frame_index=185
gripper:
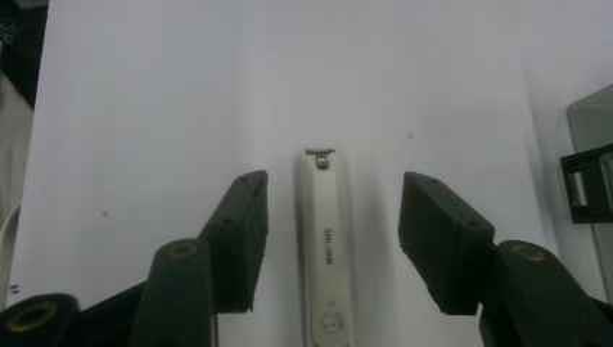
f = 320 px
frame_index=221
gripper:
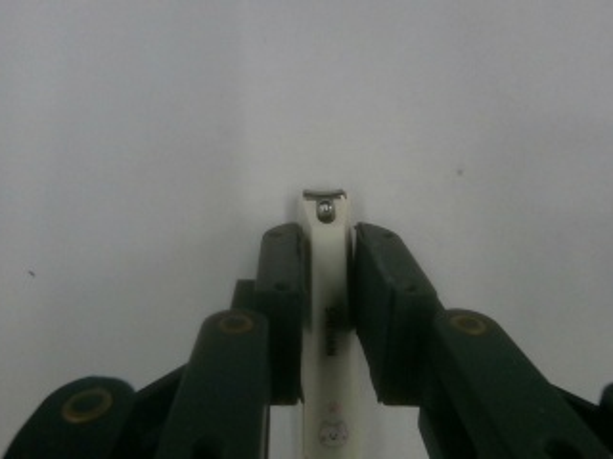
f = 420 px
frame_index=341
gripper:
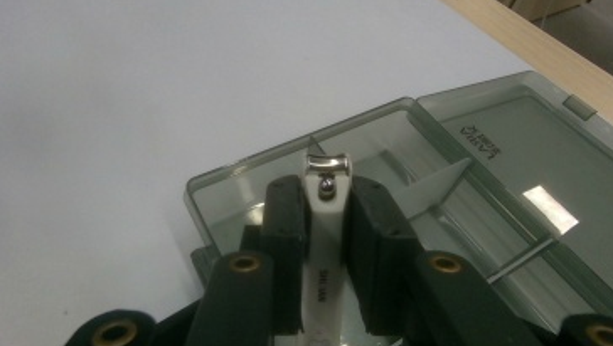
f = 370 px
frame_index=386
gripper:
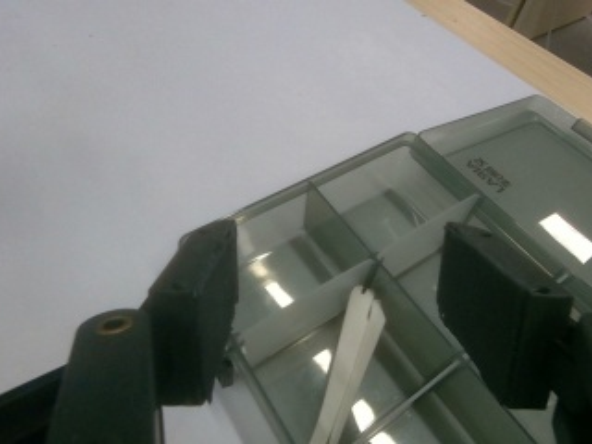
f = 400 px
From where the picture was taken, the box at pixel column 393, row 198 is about 227 mm away.
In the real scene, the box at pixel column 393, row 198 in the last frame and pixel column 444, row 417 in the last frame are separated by 113 mm, point to point.
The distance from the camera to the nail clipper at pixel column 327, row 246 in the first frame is 106 mm.
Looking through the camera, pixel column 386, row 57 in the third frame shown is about 294 mm away.
